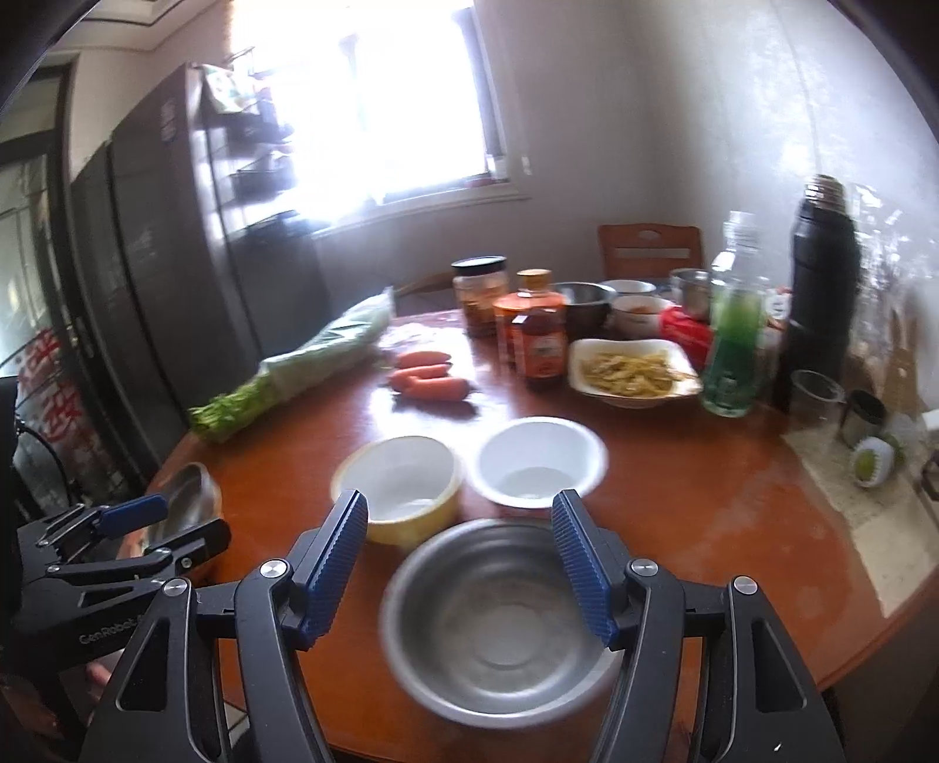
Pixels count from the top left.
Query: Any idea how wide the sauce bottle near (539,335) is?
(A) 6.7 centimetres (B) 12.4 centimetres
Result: A
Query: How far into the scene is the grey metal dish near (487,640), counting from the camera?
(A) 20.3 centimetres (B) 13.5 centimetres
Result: A
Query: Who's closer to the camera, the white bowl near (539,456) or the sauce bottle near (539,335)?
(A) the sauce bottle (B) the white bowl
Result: B
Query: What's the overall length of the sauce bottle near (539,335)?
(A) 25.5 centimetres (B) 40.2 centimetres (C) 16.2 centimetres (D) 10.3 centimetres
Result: D
